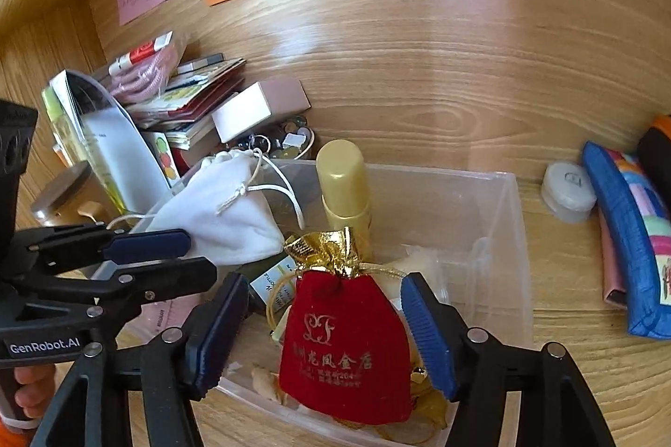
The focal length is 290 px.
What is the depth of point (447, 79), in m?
0.229
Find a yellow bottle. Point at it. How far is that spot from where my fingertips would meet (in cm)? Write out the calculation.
Where the fingertips would meet: at (324, 286), depth ≈ 12.9 cm
Yellow bottle: at (341, 171), depth ≈ 13.6 cm
Forward = object depth − fingertip depth = 13.6 − 12.9 = 0.7 cm
Right of the fingertips ≈ 0.8 cm
Down from the fingertips ≈ -5.3 cm
Total distance = √(forward² + right² + down²) = √(0.7² + 0.8² + (-5.3)²) = 5.4 cm
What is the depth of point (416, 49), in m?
0.223
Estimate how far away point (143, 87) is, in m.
0.238
